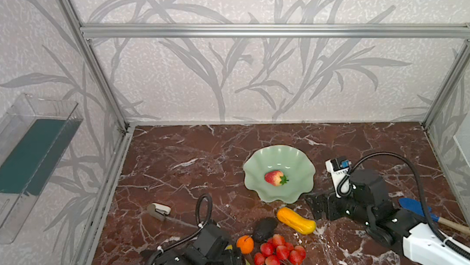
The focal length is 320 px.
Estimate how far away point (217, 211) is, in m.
0.999
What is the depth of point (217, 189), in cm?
105.5
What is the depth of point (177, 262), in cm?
61.2
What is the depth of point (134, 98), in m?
1.186
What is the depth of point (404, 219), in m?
0.609
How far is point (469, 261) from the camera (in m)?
0.497
